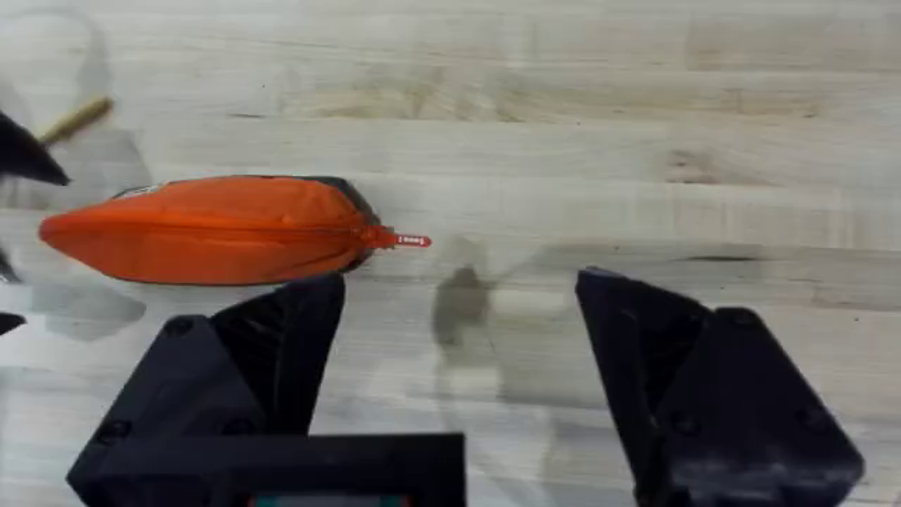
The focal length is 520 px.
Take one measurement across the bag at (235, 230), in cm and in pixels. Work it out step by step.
True span ≈ 7.8 cm
Endpoints: (235, 176), (235, 283)
Apparent span = 283 − 176 = 107 px
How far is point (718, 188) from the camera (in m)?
0.40
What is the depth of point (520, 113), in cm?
42.0
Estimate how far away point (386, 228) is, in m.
0.41
